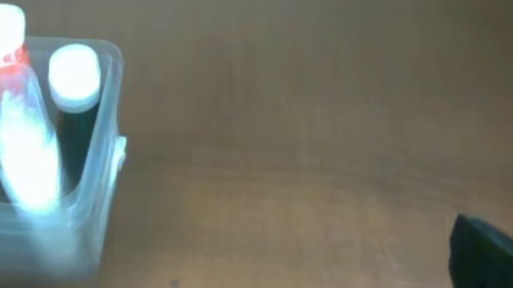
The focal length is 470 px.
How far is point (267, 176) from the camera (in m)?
0.360
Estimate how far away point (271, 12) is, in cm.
50.9
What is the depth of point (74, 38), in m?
0.481
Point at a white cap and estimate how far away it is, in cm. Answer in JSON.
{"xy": [74, 74], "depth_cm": 27.8}
